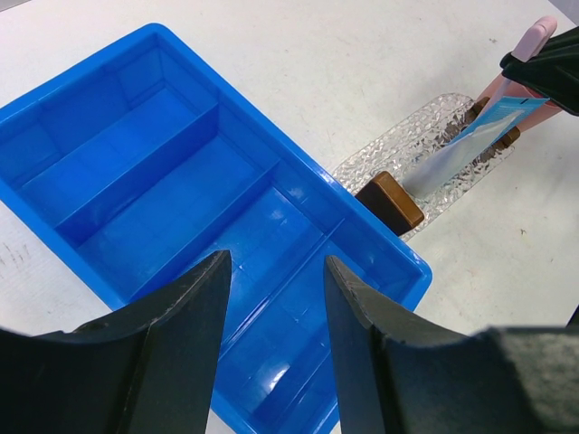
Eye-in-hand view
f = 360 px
Prompt: How far do you reckon the spot at 53,176 is from the spot at 478,308?
[A] 472 mm
[B] 274 mm
[C] 815 mm
[D] 159 mm
Response: A

Prompt: Check which of the spot at 393,130 and the spot at 192,378 is farther from the camera.
[A] the spot at 393,130
[B] the spot at 192,378
Response: A

Prompt: Give me the range from the camera to the spot at 289,239.
[A] 376 mm
[B] 757 mm
Response: A

